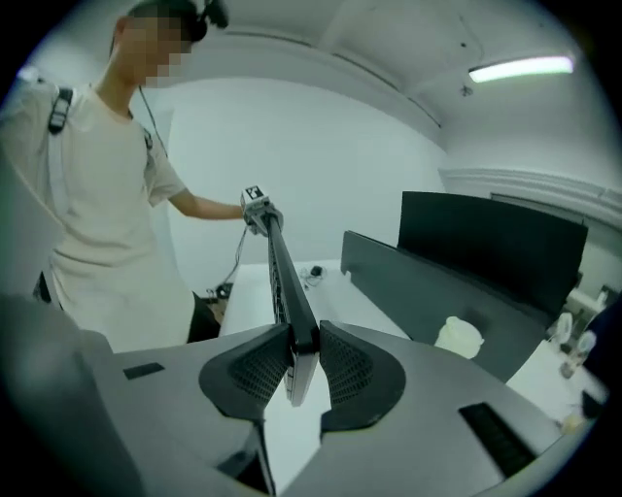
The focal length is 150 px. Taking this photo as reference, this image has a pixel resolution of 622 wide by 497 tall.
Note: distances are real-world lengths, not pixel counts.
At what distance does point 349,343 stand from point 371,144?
2.169m

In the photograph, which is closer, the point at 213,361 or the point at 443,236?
the point at 213,361

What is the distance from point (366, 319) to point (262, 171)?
1512 millimetres

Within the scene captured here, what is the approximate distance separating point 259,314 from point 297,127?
5.663 feet

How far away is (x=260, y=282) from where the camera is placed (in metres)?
0.703

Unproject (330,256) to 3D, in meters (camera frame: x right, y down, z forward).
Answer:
(0.279, 0.102, 1.784)

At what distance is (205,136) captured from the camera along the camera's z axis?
1111mm

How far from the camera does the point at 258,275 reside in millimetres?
776

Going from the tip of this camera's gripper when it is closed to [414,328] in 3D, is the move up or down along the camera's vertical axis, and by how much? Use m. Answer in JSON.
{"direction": "down", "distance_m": 0.199}

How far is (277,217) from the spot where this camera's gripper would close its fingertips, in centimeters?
42.1

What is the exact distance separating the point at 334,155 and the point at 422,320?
1.687m

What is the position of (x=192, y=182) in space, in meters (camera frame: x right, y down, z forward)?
(-1.178, -0.672, 1.209)

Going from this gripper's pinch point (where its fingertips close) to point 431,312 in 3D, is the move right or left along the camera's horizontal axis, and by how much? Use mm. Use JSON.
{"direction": "right", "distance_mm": 347}

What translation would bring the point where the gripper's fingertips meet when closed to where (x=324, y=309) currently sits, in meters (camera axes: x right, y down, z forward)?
(0.069, 0.183, 0.440)

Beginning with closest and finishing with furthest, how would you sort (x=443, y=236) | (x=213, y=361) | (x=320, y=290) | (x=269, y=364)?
(x=213, y=361) → (x=269, y=364) → (x=443, y=236) → (x=320, y=290)

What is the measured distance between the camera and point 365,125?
1470 mm

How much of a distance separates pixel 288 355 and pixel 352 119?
216.8cm

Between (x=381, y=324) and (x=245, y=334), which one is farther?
(x=381, y=324)

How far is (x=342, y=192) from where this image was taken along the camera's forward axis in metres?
1.615

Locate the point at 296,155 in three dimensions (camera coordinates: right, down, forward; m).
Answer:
(-0.117, -0.969, 1.388)

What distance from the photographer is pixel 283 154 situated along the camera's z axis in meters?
1.354

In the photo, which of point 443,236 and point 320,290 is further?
point 320,290

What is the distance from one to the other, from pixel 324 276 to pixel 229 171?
136.1 cm

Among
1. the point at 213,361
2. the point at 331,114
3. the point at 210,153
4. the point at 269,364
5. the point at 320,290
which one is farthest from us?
the point at 331,114

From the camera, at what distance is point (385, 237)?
6.465 ft

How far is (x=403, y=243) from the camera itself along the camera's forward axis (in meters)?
0.559

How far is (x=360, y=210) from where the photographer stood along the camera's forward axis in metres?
1.736
